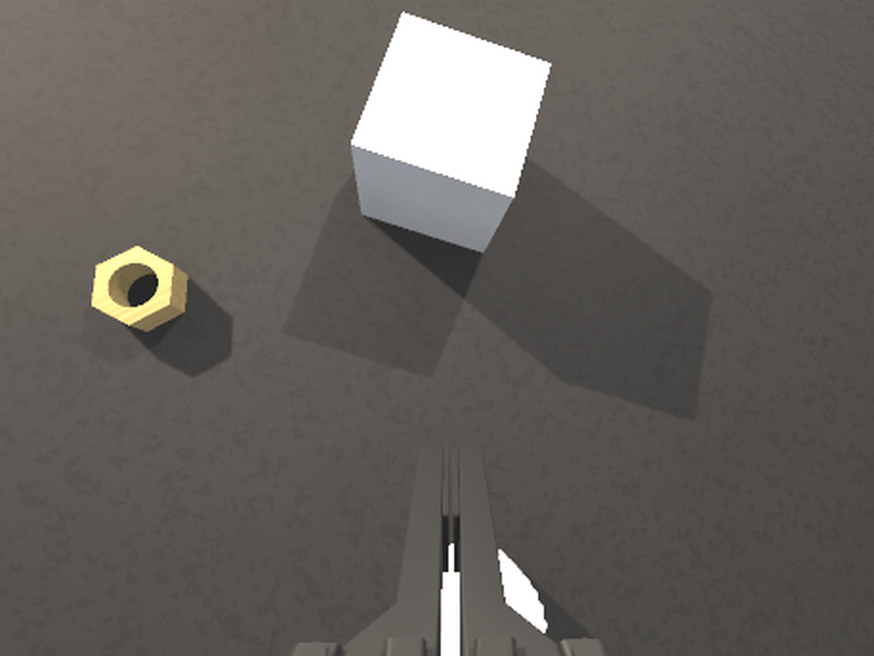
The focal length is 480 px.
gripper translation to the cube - 0 cm to the left / 8 cm up / 7 cm forward
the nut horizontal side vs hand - left
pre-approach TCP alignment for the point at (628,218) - 8 cm to the right / 4 cm up
